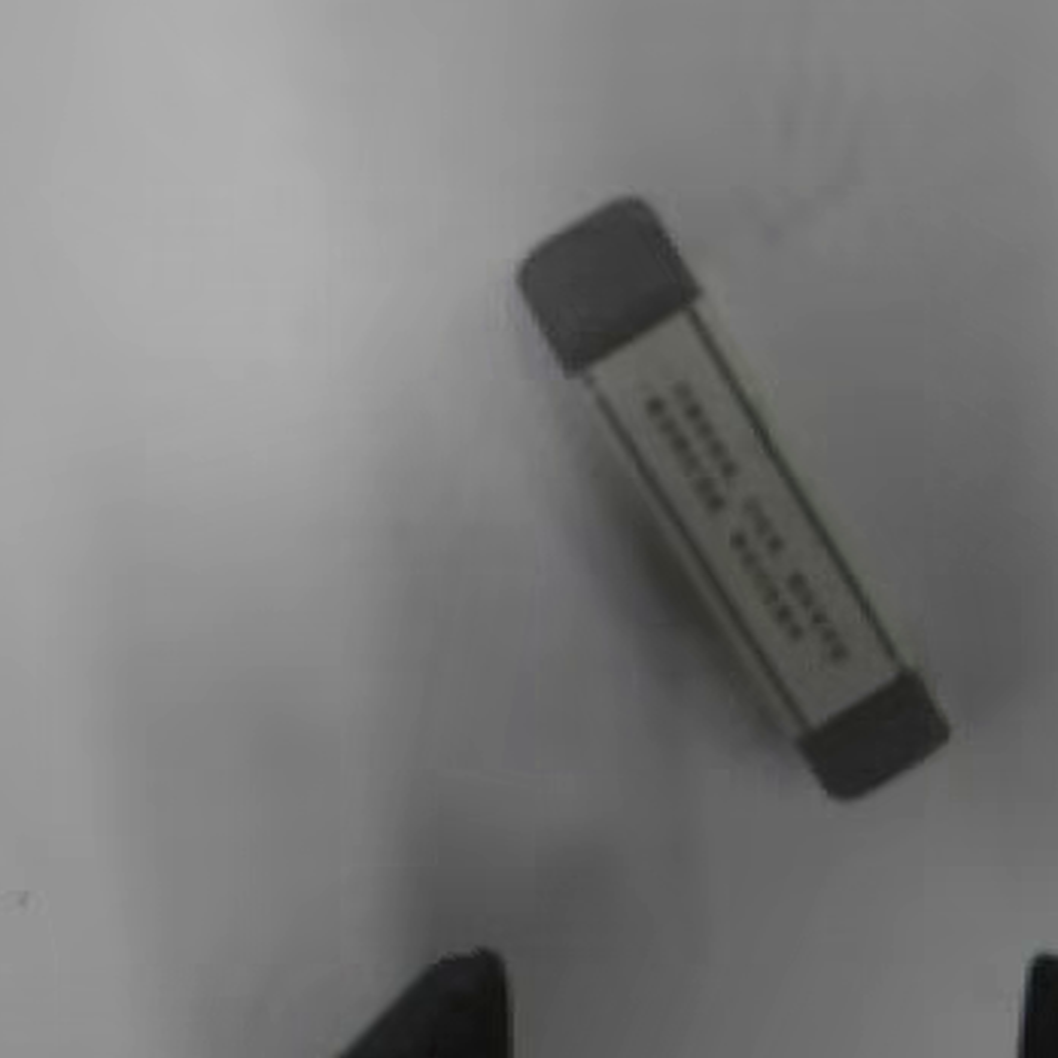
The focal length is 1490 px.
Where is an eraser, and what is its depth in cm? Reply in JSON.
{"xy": [624, 317], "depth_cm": 14.3}
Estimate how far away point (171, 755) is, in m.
0.160
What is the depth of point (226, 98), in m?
0.139
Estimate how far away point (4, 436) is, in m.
0.147
